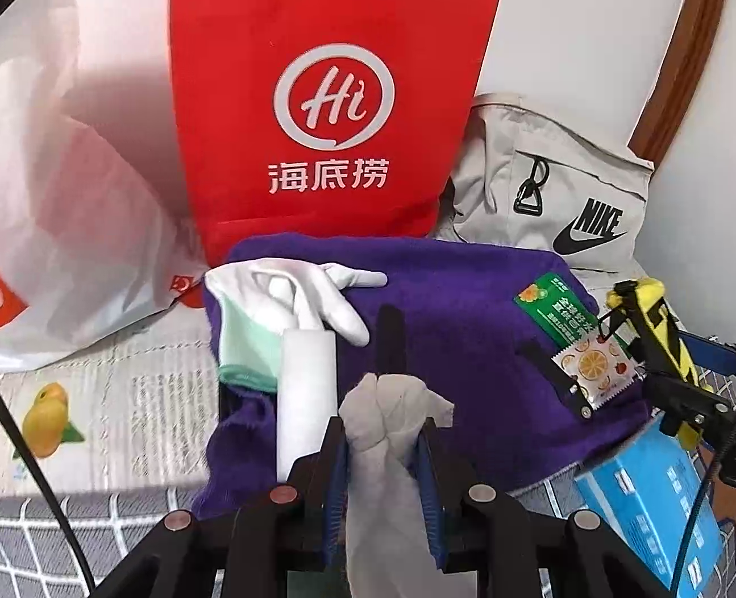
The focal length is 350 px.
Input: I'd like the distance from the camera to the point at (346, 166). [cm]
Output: 26.4 centimetres.
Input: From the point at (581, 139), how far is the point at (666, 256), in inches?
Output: 16.1 inches.
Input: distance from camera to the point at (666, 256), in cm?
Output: 50.1 centimetres.
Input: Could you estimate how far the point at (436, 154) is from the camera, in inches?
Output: 10.9 inches.
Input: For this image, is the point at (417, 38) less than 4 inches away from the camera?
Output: No.
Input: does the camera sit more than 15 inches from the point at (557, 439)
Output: No.
